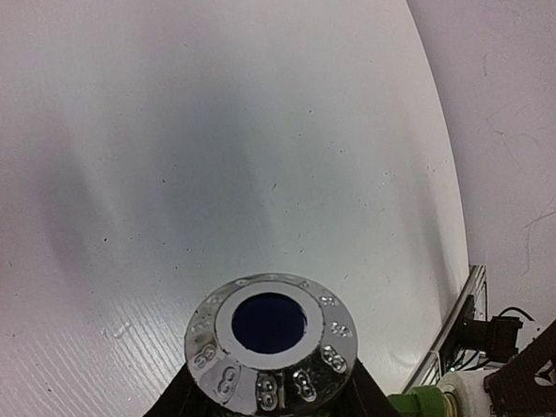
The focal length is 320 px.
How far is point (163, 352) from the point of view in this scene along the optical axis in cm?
19.3

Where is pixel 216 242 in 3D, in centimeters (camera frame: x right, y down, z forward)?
(-4.4, 2.4, 22.7)

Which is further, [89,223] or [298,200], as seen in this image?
[298,200]

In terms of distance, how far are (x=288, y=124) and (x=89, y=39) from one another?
0.590 ft

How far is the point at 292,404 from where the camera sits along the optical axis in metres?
0.059

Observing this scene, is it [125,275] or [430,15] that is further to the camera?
[430,15]

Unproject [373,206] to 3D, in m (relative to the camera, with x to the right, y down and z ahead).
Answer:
(0.113, -0.002, 0.367)

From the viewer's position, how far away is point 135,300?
18.4cm

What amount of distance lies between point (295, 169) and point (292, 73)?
94mm

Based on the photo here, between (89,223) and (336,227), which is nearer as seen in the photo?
(89,223)

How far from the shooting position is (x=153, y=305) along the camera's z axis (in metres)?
0.192

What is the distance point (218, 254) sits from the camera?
22.7 centimetres

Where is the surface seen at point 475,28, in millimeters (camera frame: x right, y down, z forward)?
(389, -347, 475)

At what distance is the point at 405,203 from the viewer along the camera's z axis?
1.391 feet

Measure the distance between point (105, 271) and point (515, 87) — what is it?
2.270ft

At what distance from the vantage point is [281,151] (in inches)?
10.76

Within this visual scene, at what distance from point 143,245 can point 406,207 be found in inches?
14.03

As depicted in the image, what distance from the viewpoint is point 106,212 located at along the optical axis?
17.6cm

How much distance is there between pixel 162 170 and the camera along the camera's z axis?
0.661 ft

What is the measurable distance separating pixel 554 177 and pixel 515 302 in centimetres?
32.3

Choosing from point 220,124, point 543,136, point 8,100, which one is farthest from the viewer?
point 543,136

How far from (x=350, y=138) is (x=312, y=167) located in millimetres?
75

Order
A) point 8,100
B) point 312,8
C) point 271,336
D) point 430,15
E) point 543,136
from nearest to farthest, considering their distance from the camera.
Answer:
point 271,336
point 8,100
point 312,8
point 543,136
point 430,15
